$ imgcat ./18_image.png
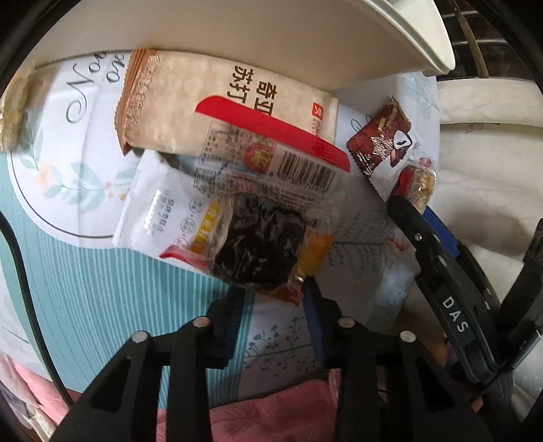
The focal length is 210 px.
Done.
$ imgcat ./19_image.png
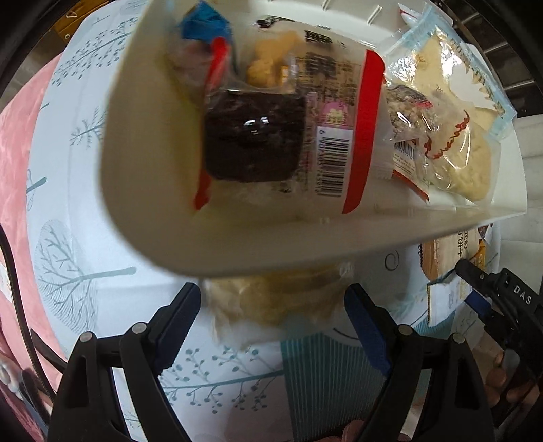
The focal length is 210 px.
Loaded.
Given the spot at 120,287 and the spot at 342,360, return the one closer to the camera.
The spot at 120,287
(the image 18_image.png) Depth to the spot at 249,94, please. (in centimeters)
8.3 centimetres
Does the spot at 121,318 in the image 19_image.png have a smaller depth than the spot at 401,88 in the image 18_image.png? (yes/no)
Yes
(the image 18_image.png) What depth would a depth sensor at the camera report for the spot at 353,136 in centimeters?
12.1 centimetres
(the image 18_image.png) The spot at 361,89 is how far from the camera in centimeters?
11.5 centimetres
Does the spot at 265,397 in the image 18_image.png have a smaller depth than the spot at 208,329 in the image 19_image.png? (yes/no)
No
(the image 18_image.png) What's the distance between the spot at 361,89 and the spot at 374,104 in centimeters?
1.6 centimetres
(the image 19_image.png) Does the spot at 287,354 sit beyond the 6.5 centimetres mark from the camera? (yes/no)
Yes
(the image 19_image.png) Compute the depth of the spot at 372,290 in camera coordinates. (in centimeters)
11.3 centimetres
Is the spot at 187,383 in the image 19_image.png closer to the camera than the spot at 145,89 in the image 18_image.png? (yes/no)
No
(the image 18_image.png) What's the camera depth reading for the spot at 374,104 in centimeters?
12.3 centimetres
